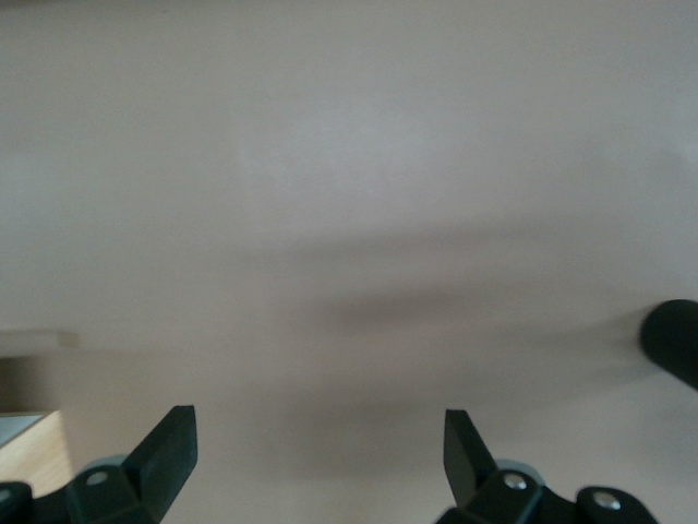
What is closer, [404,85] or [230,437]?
[404,85]

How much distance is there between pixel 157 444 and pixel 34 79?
1.954 feet

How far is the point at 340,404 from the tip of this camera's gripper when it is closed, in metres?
0.442

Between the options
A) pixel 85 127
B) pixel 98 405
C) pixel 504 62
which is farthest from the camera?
pixel 98 405

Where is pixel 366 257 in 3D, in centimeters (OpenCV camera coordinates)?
(2.0, -0.9, 54.5)

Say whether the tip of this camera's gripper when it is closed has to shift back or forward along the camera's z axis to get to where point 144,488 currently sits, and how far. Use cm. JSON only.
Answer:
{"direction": "back", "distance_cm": 5.0}

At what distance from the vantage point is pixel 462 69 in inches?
19.67

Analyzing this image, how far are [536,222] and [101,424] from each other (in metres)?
0.662

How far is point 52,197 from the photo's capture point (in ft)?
1.796

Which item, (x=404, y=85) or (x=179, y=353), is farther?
(x=179, y=353)

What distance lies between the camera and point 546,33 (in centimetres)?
48.9

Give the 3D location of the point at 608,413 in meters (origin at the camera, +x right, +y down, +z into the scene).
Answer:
(0.350, 0.204, 0.571)

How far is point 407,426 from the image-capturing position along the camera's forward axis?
586mm

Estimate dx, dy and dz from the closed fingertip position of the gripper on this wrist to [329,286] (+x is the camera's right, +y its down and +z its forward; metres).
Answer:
(-0.018, -0.030, 0.390)

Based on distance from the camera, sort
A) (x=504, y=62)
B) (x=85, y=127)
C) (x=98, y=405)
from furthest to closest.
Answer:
(x=98, y=405) > (x=85, y=127) > (x=504, y=62)

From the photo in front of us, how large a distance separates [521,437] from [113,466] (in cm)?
58.7

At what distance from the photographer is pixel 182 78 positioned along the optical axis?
1.687 ft

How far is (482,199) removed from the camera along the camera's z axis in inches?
20.72

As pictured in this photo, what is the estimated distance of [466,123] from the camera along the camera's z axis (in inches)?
20.11

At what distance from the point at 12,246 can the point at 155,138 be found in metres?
0.250

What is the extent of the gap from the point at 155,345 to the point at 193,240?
159mm

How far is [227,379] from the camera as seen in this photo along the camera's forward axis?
58.4cm

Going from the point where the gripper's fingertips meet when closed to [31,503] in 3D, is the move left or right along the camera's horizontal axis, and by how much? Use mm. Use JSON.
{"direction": "left", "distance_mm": 66}

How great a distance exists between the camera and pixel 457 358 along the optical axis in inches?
22.25

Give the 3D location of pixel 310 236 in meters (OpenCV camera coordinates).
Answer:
(-0.053, -0.035, 0.543)

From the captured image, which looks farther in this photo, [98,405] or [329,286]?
[98,405]

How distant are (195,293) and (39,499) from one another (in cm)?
47.9
